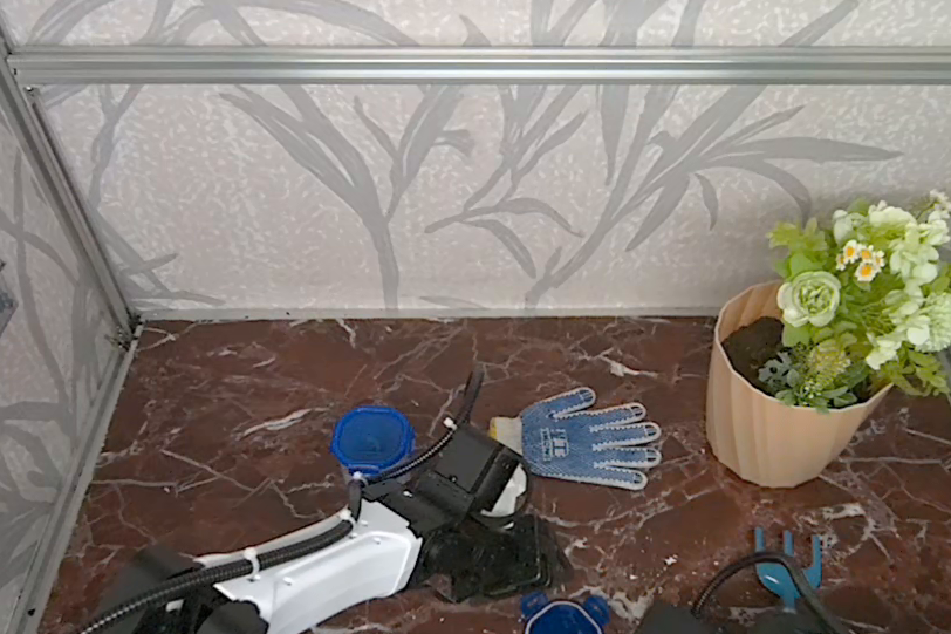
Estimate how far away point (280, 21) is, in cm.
94.6
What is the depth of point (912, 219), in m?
0.861
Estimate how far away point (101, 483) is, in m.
1.061
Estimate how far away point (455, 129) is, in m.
1.047
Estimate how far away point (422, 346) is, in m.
1.205
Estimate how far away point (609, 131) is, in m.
1.058
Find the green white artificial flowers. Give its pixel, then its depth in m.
(869, 297), 0.873 m
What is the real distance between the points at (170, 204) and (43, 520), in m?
0.432
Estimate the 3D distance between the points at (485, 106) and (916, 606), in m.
0.753
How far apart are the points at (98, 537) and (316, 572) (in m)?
0.578
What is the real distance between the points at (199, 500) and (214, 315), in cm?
32.6
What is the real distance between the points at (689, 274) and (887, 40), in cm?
38.5
